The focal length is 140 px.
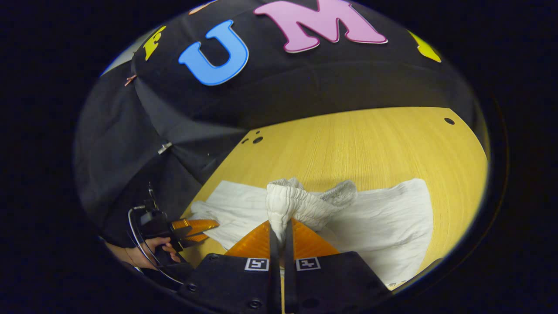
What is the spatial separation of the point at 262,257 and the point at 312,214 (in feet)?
0.252

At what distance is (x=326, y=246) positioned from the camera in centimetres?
7.8

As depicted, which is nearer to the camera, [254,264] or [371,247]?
[254,264]

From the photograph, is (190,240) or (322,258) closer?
(322,258)

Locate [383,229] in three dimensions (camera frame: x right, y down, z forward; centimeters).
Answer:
(13.8, 10.4, 12.5)

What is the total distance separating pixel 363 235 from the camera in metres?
0.132

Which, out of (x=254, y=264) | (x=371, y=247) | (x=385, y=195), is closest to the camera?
(x=254, y=264)

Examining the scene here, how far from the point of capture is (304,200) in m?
0.126

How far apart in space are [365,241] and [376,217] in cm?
4.1

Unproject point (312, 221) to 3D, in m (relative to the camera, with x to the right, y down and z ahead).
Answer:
(0.035, 0.074, 0.132)

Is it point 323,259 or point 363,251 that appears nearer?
point 323,259

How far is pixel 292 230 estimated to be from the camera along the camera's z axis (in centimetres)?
10.2

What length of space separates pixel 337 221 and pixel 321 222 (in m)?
0.039

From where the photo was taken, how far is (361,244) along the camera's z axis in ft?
0.409

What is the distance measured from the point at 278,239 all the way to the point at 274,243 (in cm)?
1.0

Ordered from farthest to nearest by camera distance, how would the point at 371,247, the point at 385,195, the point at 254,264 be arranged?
the point at 385,195 → the point at 371,247 → the point at 254,264

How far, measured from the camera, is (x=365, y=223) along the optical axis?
14.4 cm

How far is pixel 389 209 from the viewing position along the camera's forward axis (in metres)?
0.140

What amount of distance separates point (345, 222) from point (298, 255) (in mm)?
117

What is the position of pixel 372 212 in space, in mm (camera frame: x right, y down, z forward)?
(129, 82, 150)

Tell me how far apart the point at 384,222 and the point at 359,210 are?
45 millimetres

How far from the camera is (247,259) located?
2.32 inches

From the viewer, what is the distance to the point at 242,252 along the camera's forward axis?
72 mm
